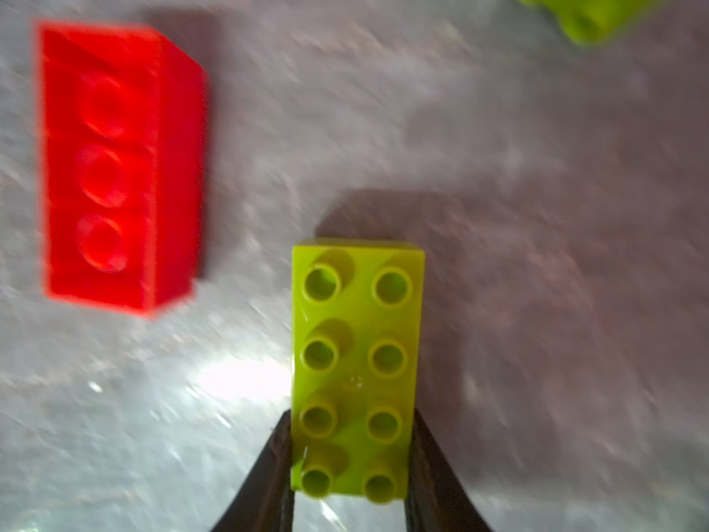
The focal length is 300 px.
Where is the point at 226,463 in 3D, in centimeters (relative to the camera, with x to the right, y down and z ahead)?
(-4.6, 6.6, 10.7)

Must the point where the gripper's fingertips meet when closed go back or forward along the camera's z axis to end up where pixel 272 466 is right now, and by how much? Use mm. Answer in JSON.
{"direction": "back", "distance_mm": 25}

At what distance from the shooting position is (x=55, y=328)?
10.5 centimetres

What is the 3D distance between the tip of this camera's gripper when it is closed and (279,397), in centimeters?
2.3

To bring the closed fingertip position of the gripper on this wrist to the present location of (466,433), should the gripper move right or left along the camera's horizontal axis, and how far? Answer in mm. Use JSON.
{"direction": "right", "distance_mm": 40}

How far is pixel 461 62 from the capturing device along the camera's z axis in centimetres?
8.1

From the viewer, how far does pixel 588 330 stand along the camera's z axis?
3.50 inches

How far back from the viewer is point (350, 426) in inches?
3.08

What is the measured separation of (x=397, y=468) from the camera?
0.260 feet

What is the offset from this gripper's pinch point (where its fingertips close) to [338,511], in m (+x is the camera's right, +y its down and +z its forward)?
(-0.001, 0.032, 0.010)

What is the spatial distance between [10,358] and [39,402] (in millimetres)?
19

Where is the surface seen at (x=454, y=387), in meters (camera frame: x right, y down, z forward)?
(0.031, 0.035, 0.095)

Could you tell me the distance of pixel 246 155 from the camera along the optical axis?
9.0 cm

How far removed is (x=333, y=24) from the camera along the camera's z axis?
0.269 feet

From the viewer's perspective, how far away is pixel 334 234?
0.299 ft

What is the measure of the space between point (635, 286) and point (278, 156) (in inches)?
4.22

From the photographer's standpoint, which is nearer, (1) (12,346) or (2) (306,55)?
(2) (306,55)

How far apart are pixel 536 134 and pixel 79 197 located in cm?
12.4

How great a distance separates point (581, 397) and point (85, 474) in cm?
17.7

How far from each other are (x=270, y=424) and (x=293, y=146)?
87 millimetres

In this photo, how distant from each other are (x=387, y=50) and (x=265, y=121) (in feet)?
0.129

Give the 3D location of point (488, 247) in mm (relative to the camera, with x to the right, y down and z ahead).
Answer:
(38, -5, 88)

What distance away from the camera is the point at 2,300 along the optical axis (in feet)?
0.346

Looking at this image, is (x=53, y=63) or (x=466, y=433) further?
(x=466, y=433)

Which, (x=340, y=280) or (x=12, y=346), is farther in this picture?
(x=12, y=346)
